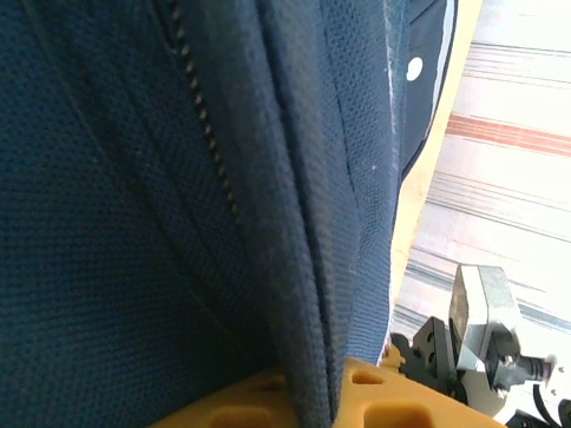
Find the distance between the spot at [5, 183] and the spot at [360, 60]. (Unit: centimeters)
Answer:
4.7 centimeters
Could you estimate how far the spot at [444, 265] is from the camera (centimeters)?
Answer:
66.5 centimeters
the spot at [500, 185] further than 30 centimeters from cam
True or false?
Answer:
True
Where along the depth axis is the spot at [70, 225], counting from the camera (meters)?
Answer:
0.058 meters
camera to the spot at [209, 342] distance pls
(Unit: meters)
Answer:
0.074 meters
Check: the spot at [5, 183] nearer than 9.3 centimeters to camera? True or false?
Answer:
True
